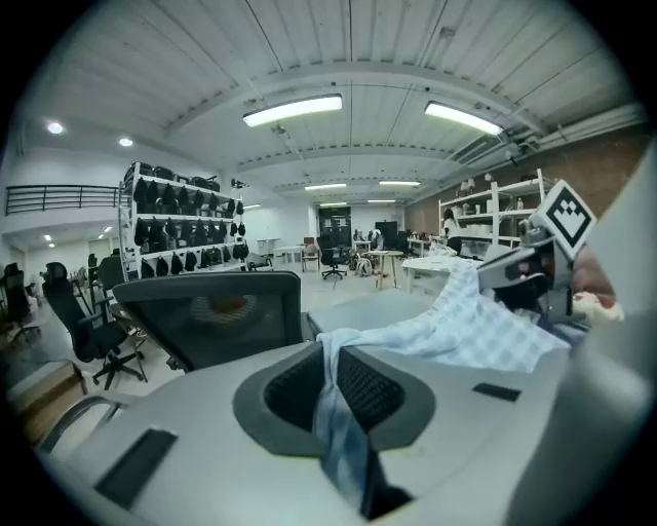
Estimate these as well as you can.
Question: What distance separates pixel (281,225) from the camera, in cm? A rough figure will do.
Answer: About 467 centimetres.

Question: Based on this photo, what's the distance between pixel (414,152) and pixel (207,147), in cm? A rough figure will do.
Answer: About 419 centimetres.

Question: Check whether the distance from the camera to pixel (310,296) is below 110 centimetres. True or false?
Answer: False.

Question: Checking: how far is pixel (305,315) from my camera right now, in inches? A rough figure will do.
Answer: About 29 inches.

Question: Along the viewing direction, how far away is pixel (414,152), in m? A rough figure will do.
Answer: About 2.70 metres.

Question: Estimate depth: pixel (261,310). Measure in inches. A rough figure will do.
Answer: About 12 inches.

